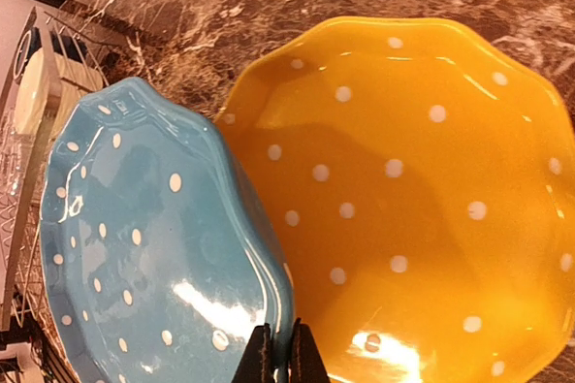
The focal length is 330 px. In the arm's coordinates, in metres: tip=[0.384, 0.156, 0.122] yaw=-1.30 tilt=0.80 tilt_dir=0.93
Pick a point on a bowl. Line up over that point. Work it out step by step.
Bowl: pixel (165, 269)
Going straight down, the gripper lands at: (352, 298)
Offset right in the picture: about -0.061 m
Offset up in the picture: about 0.016 m
Picture right, in the arm's axes = (cos(yaw), sin(yaw)) = (cos(-1.30), sin(-1.30)) = (0.267, -0.964)
Picture up, in the arm's axes = (-sin(yaw), cos(yaw)) = (0.964, 0.267)
Move = offset right * picture right + offset up * picture up = -0.061 * (0.267, -0.964) + 0.016 * (0.964, 0.267) = (-0.001, 0.063) m
New position = tip + move = (0.384, 0.156) + (-0.001, 0.063) = (0.383, 0.219) m
Length of the move = sqrt((-0.001)^2 + 0.063^2) = 0.063 m
Lined up before the move (within 0.02 m)? 0.063 >= 0.02, so no
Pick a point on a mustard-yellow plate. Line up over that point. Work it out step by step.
Mustard-yellow plate: pixel (410, 159)
Going straight down, the gripper lands at: (352, 298)
Offset right in the picture: about 0.029 m
Offset up in the picture: about 0.063 m
Picture right, in the arm's axes = (cos(yaw), sin(yaw)) = (cos(-1.30), sin(-1.30)) = (0.267, -0.964)
Picture up, in the arm's axes = (-sin(yaw), cos(yaw)) = (0.964, 0.267)
Move = offset right * picture right + offset up * picture up = 0.029 * (0.267, -0.964) + 0.063 * (0.964, 0.267) = (0.068, -0.011) m
New position = tip + move = (0.384, 0.156) + (0.068, -0.011) = (0.452, 0.145) m
Length of the move = sqrt(0.068^2 + (-0.011)^2) = 0.069 m
Lined up before the move (within 0.02 m)? 0.069 >= 0.02, so no
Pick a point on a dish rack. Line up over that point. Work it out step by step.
Dish rack: pixel (15, 159)
Going straight down, the gripper lands at: (352, 298)
Offset right in the picture: about -0.331 m
Offset up in the picture: about 0.094 m
Picture right, in the arm's axes = (cos(yaw), sin(yaw)) = (cos(-1.30), sin(-1.30)) = (0.267, -0.964)
Picture up, in the arm's axes = (-sin(yaw), cos(yaw)) = (0.964, 0.267)
Move = offset right * picture right + offset up * picture up = -0.331 * (0.267, -0.964) + 0.094 * (0.964, 0.267) = (0.002, 0.344) m
New position = tip + move = (0.384, 0.156) + (0.002, 0.344) = (0.386, 0.500) m
Length of the move = sqrt(0.002^2 + 0.344^2) = 0.344 m
Lined up before the move (within 0.02 m)? 0.344 >= 0.02, so no
